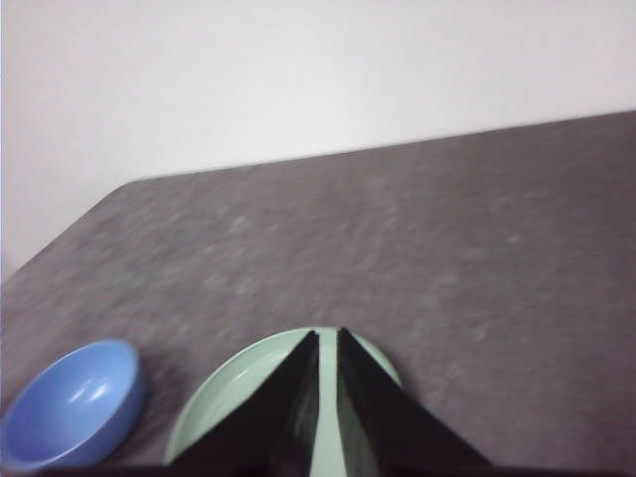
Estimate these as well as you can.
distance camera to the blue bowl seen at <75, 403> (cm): 47.3
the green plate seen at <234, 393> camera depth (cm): 42.3
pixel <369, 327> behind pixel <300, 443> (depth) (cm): 36.2
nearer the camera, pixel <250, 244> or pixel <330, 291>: pixel <330, 291>
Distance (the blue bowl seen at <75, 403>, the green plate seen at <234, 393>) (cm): 18.7
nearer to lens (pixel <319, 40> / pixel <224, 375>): pixel <224, 375>
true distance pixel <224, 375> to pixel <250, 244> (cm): 25.2
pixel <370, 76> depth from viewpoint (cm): 70.2
